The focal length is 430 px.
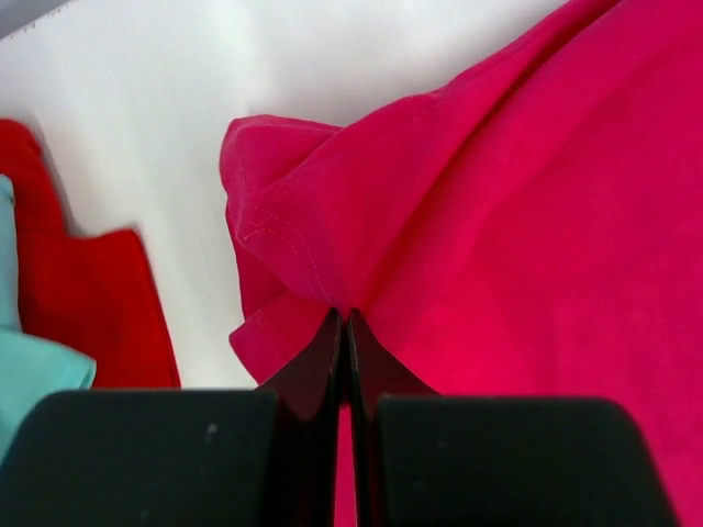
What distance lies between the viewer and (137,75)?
8.53 inches

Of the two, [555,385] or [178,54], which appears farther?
[178,54]

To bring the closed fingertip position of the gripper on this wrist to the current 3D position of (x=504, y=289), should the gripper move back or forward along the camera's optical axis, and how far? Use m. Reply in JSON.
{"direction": "forward", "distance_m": 0.038}

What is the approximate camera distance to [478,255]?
18.4 centimetres

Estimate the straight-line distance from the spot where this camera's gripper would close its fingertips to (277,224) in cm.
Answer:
4.5

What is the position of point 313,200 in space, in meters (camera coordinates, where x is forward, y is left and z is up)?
(0.161, 0.015, 0.024)

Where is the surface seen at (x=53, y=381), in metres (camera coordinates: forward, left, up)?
(0.187, 0.131, -0.051)

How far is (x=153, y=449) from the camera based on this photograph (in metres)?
0.031

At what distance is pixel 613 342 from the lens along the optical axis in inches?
7.32

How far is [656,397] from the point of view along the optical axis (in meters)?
0.185

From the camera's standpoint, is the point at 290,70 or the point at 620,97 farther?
the point at 290,70

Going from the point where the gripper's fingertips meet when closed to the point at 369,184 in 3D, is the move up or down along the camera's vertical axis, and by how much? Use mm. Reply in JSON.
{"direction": "up", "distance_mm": 49}

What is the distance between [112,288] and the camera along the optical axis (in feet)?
0.729

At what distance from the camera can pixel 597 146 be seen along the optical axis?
17.2cm

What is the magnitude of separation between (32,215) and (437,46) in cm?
20.8

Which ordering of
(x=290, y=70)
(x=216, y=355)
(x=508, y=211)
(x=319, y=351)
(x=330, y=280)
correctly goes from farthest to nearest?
(x=216, y=355) → (x=290, y=70) → (x=508, y=211) → (x=330, y=280) → (x=319, y=351)

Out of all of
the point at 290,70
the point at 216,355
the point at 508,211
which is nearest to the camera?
the point at 508,211

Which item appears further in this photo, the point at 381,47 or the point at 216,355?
the point at 216,355

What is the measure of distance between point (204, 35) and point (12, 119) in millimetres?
123

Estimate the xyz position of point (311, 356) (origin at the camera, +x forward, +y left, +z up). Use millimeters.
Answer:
(99, 9, -21)

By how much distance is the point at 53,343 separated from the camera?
19.1cm

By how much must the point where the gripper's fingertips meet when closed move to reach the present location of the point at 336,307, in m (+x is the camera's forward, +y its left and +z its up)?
(0.008, 0.002, 0.003)

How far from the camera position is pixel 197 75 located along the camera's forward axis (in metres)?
0.210

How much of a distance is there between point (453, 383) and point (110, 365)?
166 millimetres

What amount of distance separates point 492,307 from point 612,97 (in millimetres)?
96

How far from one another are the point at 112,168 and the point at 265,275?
110mm

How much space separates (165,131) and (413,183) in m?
0.135
